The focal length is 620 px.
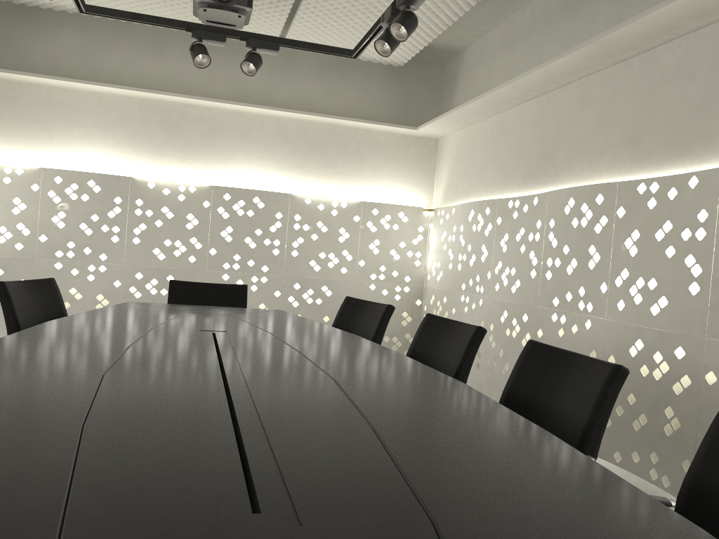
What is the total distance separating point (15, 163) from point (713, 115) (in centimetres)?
442

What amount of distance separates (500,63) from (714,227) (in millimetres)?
2380

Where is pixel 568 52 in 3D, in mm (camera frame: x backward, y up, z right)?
(-3032, 1058, 1017)

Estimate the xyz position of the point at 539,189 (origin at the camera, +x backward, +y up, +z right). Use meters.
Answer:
(-3.73, 0.48, 1.08)

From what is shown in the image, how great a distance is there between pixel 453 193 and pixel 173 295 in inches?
100.0

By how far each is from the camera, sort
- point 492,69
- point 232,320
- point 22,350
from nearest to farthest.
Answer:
point 22,350
point 232,320
point 492,69

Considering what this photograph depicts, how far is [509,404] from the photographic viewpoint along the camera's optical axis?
70.4 inches

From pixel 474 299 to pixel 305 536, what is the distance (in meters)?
3.79

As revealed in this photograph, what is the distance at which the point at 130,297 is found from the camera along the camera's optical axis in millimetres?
4640

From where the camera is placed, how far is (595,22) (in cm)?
331

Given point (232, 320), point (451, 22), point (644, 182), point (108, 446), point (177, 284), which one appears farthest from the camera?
point (451, 22)

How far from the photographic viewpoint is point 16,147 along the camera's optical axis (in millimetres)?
4529

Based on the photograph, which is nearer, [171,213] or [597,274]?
[597,274]

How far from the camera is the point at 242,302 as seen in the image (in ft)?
11.0

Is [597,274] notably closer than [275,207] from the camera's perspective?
Yes

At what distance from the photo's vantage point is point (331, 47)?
11.3 feet

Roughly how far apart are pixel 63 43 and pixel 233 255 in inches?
77.9

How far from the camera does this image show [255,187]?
16.4 feet

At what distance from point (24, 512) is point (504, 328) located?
342 cm

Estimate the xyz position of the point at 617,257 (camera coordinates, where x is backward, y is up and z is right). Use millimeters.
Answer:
(-2894, 57, 1199)

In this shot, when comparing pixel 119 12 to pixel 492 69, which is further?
pixel 492 69

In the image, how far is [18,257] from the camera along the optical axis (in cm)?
442

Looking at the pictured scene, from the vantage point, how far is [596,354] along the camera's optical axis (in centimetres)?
300
